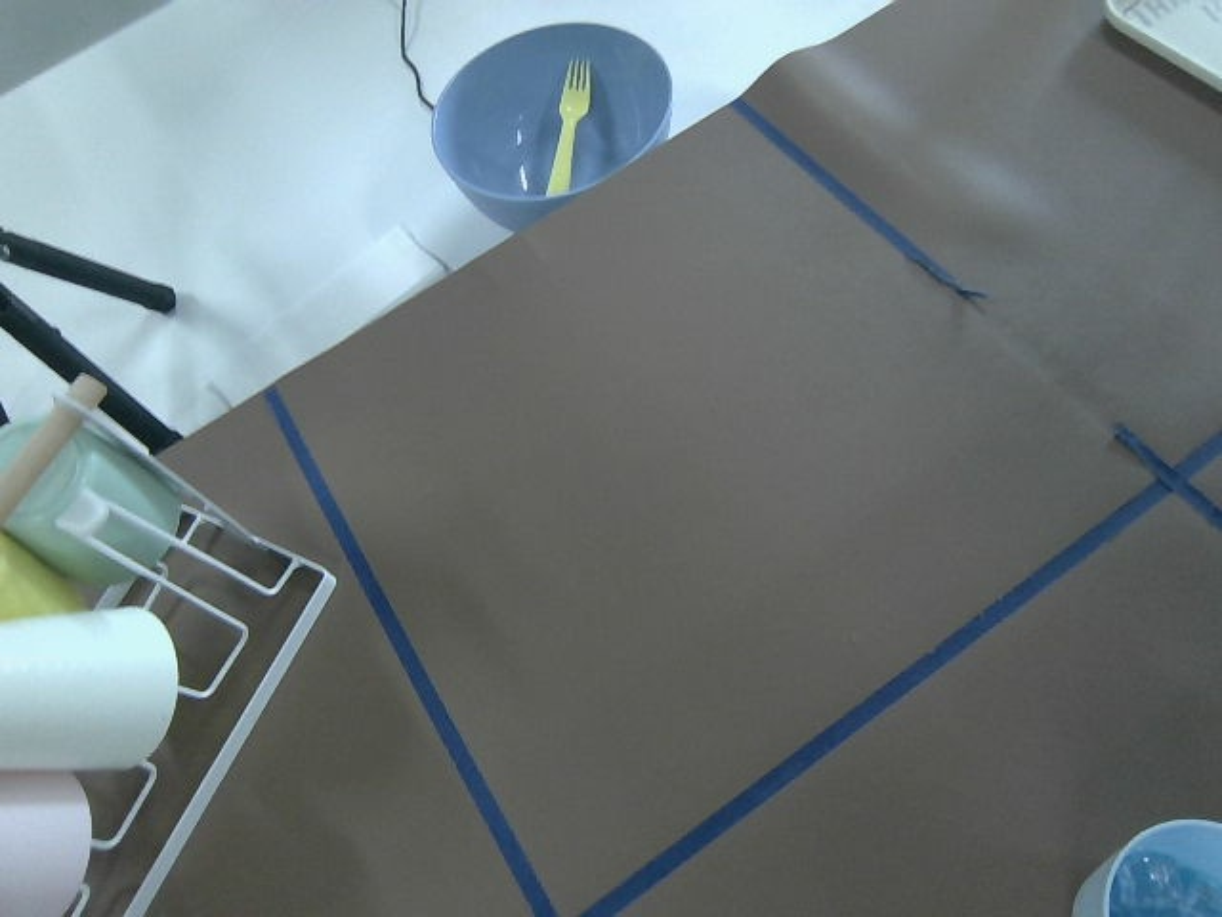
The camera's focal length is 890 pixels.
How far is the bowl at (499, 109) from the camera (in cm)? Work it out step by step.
Real size ≈ 19.4 cm
Opposite edges: (450, 174), (651, 48)
Apparent size = √((651 - 450)² + (174 - 48)²) = 237 px
Distance from the camera = focal length · real size / apparent size = 890 · 19.4 / 237 = 72.9 cm
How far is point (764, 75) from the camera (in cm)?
66.1
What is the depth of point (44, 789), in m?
0.389
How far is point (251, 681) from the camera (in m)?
0.507
